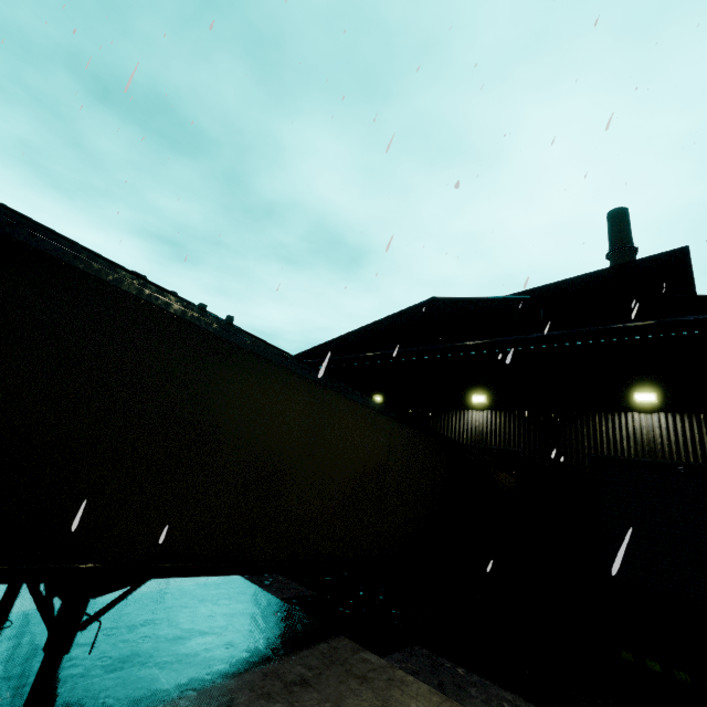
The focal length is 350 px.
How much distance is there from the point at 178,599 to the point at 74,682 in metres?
2.27

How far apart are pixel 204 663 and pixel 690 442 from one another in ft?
40.6

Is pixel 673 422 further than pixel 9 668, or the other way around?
pixel 673 422

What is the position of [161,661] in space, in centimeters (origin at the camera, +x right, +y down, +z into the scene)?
(-226, 363, 417)

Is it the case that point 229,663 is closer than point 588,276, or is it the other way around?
point 229,663

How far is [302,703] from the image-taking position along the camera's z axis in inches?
150

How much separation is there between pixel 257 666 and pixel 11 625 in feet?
10.4

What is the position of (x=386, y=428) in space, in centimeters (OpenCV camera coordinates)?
(63, 144, 681)

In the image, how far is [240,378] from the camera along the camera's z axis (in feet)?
14.9

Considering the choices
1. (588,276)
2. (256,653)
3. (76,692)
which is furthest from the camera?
(588,276)

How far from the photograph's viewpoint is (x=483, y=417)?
13.6 m

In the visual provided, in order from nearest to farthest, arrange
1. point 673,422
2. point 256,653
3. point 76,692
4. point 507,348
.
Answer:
point 76,692
point 256,653
point 507,348
point 673,422

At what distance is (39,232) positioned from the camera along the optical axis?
3.20m

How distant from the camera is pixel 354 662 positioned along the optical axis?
4.71 metres

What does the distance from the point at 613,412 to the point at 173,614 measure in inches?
488

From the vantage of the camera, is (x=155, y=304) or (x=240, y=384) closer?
(x=155, y=304)

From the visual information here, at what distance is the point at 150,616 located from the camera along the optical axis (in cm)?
513

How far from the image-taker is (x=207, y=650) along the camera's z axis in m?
4.52

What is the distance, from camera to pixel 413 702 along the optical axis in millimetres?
4074

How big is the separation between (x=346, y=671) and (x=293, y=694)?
85 centimetres

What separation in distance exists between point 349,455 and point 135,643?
3.63 meters

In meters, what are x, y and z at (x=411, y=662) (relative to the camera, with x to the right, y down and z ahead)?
(1.00, 5.32, 6.09)

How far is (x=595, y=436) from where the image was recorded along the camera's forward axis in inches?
438
